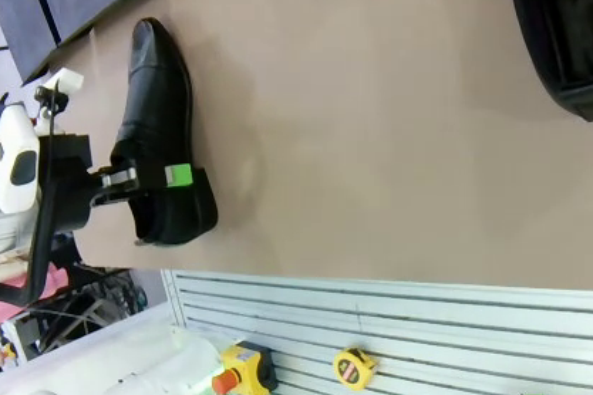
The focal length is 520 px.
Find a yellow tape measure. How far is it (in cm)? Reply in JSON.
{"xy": [354, 367], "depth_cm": 72.4}
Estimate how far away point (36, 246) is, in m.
0.393
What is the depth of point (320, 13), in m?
0.418
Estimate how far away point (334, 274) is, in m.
0.514
